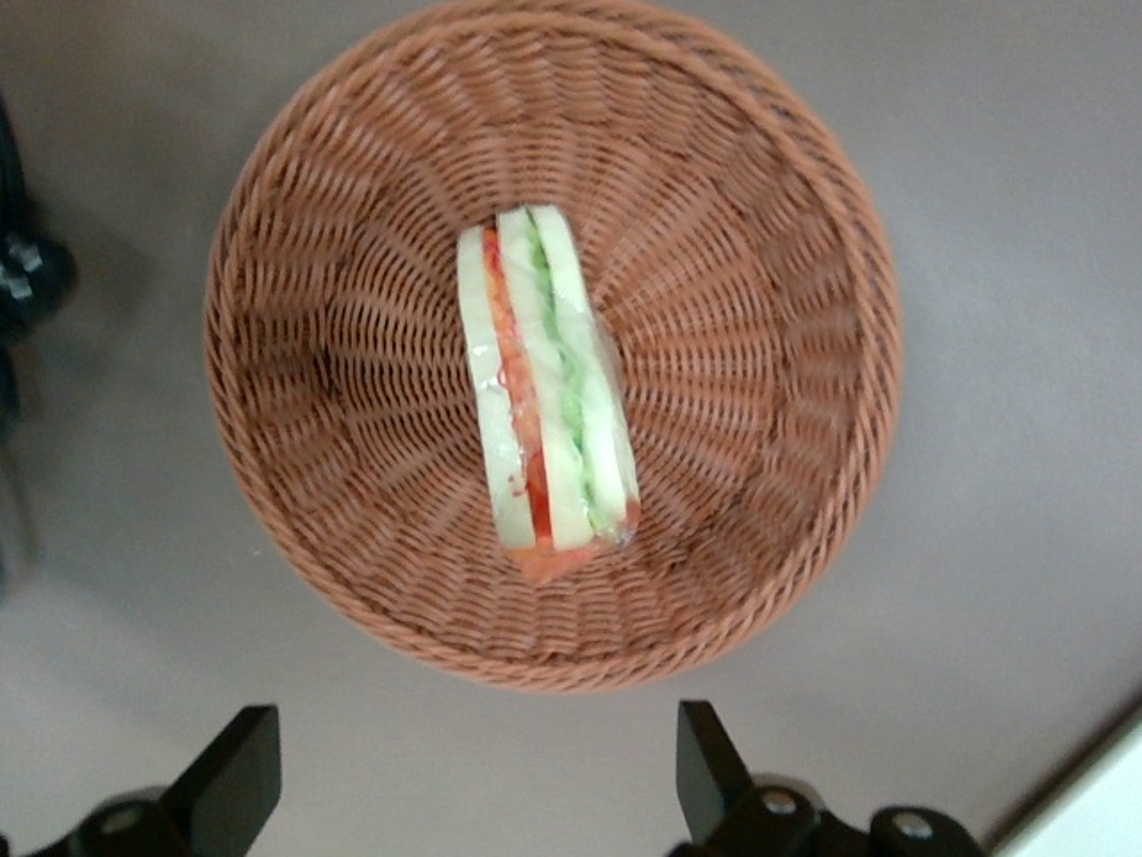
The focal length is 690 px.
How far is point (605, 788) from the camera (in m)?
0.405
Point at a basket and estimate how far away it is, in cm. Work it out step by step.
Pixel: (787, 216)
Endpoints: (206, 345), (900, 345)
Size in pixels = 900 − 206 = 694 px
True size ≈ 29.0 cm
Distance from the camera = focal length × true size / size in pixels = 690 × 29.0 / 694 = 28.8 cm
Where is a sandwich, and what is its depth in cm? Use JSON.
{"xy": [541, 395], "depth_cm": 25.1}
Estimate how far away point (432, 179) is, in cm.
31.5
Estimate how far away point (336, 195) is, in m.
0.306
